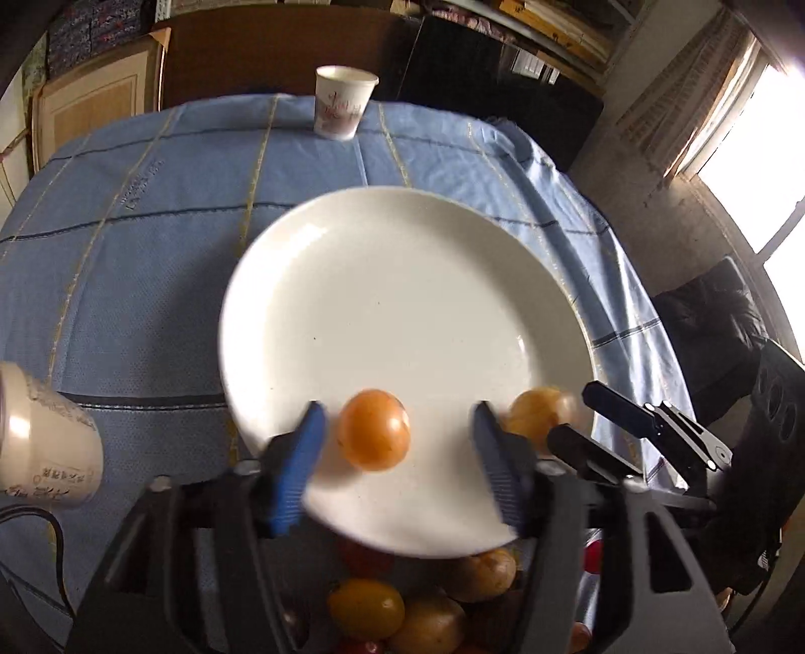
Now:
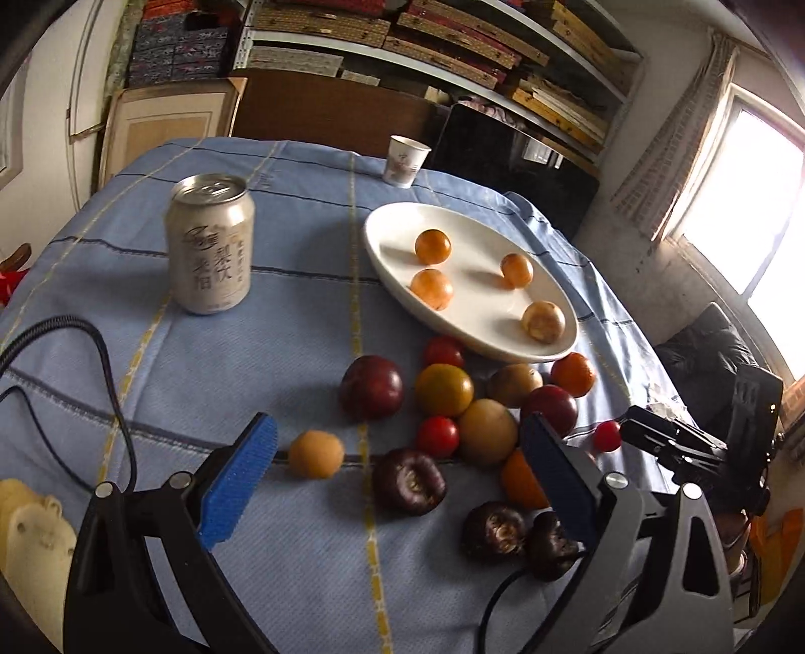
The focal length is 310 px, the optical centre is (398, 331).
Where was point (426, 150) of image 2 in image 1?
[373, 81]
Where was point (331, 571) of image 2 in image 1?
out of view
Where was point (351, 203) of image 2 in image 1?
[248, 199]
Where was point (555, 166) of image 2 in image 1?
[549, 81]
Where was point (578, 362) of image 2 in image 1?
hidden
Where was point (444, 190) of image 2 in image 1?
[408, 130]
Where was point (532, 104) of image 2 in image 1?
[523, 15]
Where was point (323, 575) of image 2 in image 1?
out of view
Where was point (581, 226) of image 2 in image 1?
[583, 149]
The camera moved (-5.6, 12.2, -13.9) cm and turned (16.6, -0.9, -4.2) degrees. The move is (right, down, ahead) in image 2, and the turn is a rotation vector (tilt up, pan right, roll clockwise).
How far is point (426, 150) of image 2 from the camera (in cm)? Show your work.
Match in image 1: (373, 81)
Lens distortion: too large to triangulate
Depth ≈ 47.2 cm
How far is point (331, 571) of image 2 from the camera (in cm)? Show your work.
Match in image 1: out of view, so can't triangulate
Depth ≈ 11.7 cm
